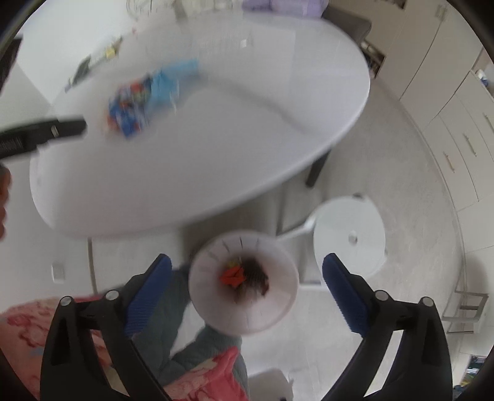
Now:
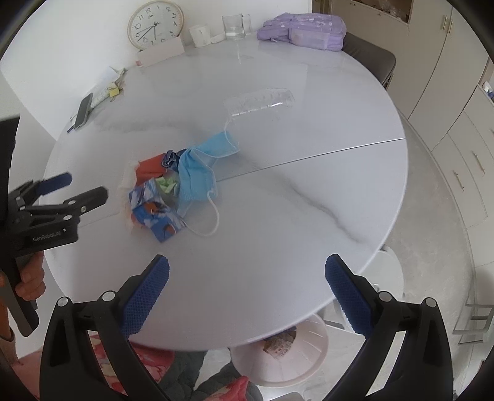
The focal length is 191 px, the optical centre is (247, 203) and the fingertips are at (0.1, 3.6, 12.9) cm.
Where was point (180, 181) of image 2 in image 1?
[151, 92]
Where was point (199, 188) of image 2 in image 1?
[165, 94]
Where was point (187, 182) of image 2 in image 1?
[156, 92]
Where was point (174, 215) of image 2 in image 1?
[141, 115]
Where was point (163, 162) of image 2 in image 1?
[140, 81]
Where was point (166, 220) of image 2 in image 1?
[133, 116]
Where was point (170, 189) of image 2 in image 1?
[142, 99]
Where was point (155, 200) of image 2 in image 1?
[128, 101]
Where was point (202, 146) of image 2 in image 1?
[172, 67]
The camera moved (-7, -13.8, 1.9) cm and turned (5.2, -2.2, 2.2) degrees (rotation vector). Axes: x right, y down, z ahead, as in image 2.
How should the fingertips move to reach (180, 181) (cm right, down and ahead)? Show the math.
Match in image 1: (151, 92)
Lens distortion: too large to triangulate
Depth ≈ 28.8 cm
Right of the camera ≈ -10.6 cm
Down from the camera ≈ -3.4 cm
From the fingertips = (right, down, depth) − fingertips = (-10.6, -3.4, 28.8) − (0.1, 3.6, 12.9) = (-10.7, -7.0, 15.9) cm
Between the fingers? no
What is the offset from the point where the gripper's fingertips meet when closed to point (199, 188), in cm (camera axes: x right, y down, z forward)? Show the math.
Match in image 1: (165, 94)
Lens distortion: too large to triangulate
Depth ≈ 27.5 cm
Right of the camera ≈ -7.1 cm
Down from the camera ≈ -2.2 cm
From the fingertips = (right, down, depth) − fingertips = (-7.1, -2.2, 27.5) − (0.1, 3.6, 12.9) = (-7.2, -5.8, 14.6) cm
Between the fingers? no
